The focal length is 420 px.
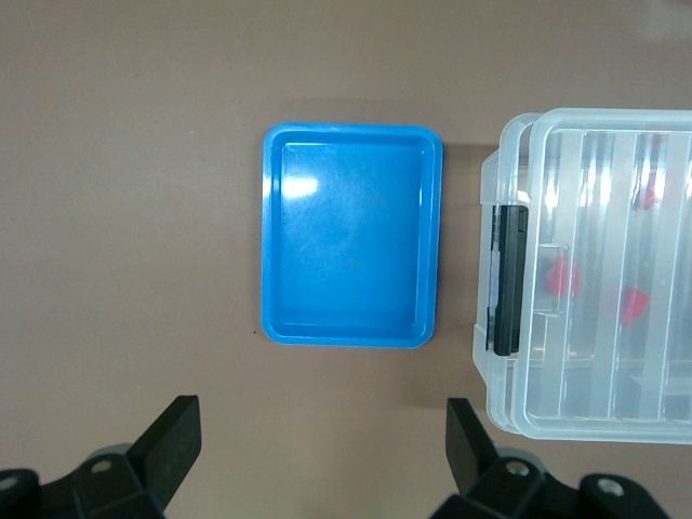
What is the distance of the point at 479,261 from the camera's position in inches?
25.89

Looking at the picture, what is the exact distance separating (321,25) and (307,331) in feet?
1.52

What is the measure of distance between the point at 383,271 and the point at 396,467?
331mm

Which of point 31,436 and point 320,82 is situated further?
point 31,436

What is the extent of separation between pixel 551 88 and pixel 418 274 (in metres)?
0.34

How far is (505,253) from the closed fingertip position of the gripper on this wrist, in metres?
0.38

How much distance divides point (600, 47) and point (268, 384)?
2.393 feet

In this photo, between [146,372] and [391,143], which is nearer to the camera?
[391,143]

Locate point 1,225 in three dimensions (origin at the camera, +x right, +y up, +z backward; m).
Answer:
(-0.546, 0.061, -0.652)

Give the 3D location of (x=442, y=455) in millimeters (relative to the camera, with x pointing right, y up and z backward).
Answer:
(156, -319, -695)

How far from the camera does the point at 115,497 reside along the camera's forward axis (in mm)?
95

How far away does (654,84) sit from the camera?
24.70 inches

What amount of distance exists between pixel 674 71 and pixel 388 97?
16.94 inches

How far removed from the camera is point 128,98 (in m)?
0.63

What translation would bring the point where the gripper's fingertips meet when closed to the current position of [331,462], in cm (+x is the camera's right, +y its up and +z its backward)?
(-2.0, -26.8, -53.2)

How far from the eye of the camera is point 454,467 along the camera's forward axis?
137mm

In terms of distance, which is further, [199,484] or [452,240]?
[199,484]

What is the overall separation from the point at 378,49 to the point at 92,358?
0.67 m

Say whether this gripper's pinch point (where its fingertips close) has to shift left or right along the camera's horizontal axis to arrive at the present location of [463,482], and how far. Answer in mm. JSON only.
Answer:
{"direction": "right", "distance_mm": 45}

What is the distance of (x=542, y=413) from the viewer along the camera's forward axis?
54.7 centimetres

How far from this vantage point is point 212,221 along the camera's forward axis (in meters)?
0.65

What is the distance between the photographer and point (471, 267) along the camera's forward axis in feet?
2.16

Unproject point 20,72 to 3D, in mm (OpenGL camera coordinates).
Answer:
(-495, 288, -626)

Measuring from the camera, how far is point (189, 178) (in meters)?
0.64

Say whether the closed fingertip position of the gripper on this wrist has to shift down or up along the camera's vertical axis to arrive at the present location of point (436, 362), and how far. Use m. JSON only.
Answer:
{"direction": "down", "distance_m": 0.097}
